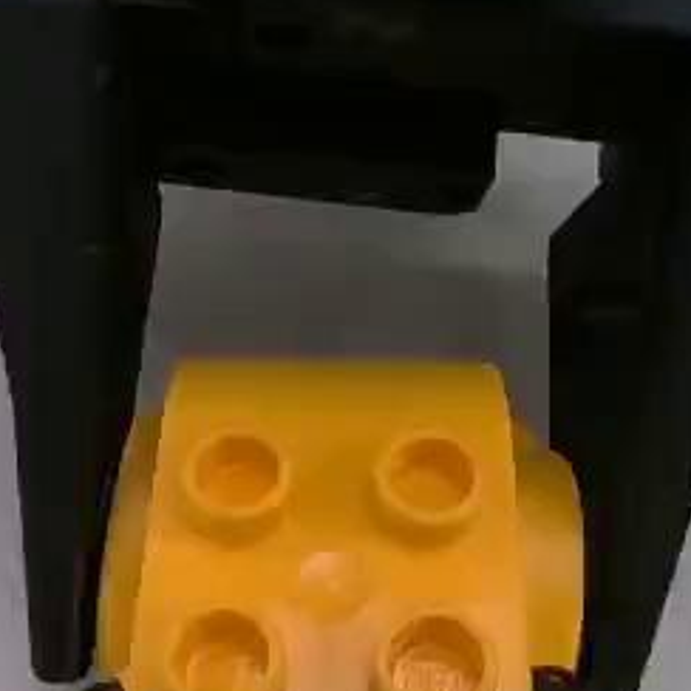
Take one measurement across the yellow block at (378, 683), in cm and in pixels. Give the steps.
Physical size ≈ 3.0 cm
Opposite edges: (126, 683), (528, 683)
Apparent size = 528 − 126 = 402 px
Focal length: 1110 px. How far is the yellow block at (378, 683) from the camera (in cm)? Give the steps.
Depth = focal length × physical size ÷ apparent size = 1110 × 3.0 ÷ 402 = 8.3 cm
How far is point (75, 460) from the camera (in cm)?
11.9
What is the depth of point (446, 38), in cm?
12.1
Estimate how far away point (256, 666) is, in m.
0.084
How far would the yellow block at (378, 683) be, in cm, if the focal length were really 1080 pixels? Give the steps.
Depth = focal length × physical size ÷ apparent size = 1080 × 3.0 ÷ 402 = 8.1 cm
